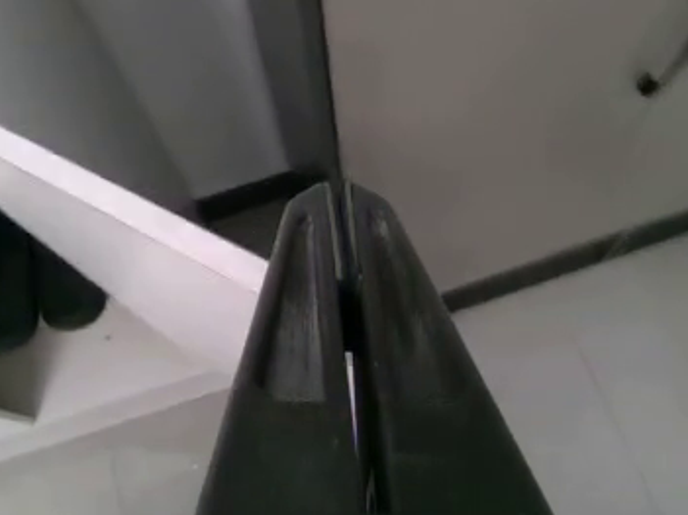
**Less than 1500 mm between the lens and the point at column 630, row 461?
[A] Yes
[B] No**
[A]

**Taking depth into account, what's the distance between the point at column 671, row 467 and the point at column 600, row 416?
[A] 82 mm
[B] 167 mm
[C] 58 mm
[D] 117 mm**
[D]

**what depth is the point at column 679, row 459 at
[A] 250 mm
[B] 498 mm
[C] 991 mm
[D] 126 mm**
[C]

